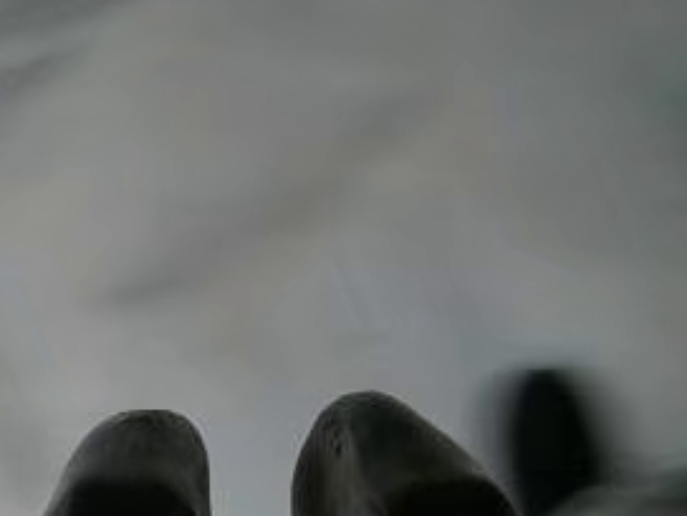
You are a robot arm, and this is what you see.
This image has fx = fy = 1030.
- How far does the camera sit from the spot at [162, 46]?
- about 0.794 m
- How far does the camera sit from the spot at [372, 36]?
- about 0.826 m
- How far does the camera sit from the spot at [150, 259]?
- about 0.764 m
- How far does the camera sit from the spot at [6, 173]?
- about 0.763 m
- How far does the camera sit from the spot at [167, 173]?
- about 0.778 m
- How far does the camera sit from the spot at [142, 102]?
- about 0.785 m
